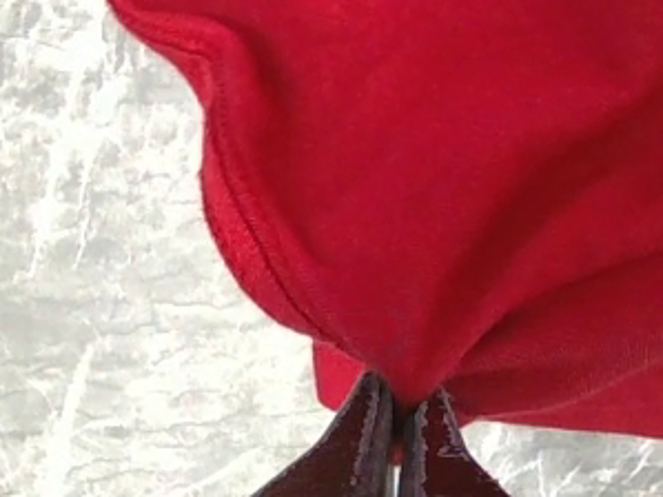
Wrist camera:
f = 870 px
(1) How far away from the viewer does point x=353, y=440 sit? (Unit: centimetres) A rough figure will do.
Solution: 11
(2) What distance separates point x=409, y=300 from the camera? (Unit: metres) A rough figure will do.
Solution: 0.19
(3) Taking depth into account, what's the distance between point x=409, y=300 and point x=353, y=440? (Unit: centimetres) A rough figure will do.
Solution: 8
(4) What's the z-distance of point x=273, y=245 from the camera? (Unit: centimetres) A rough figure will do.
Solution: 20
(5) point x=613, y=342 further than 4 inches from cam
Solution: yes
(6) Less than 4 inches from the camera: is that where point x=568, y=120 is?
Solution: no
